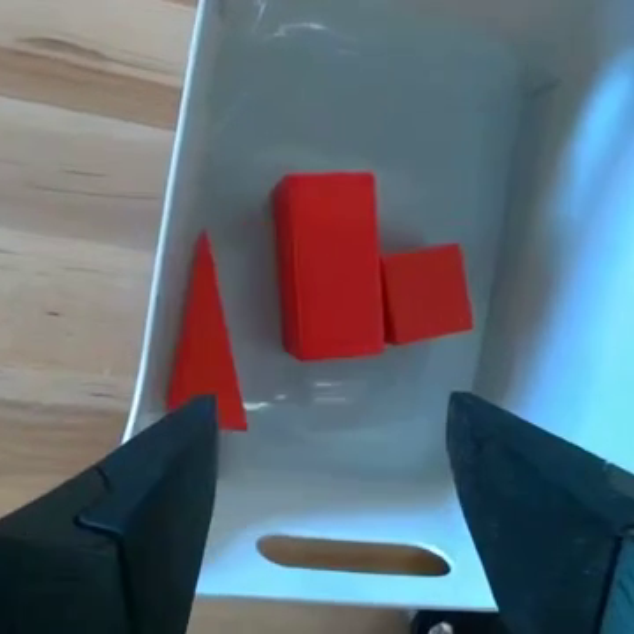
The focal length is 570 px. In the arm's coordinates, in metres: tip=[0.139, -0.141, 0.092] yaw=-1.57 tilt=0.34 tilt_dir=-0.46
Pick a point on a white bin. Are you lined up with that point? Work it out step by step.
White bin: pixel (594, 265)
Going straight down, the gripper lands at: (270, 351)
Error right in the image ≈ 0.102 m
Error up in the image ≈ 0.032 m
Image right, in the arm's axes = (cos(yaw), sin(yaw)) = (cos(-1.57), sin(-1.57)) = (0.001, -1.000)
Image up, in the arm's axes = (-sin(yaw), cos(yaw)) = (1.000, 0.001)
Move = error right × image right + error up × image up = 0.102 × (0.001, -1.000) + 0.032 × (1.000, 0.001) = (0.032, -0.102) m
New position = tip + move = (0.139, -0.141) + (0.032, -0.102) = (0.171, -0.243) m
Length of the move = √(0.032² + (-0.102)²) = 0.107 m
Lined up (within 0.02 m)? 0.107 ≥ 0.02, so no
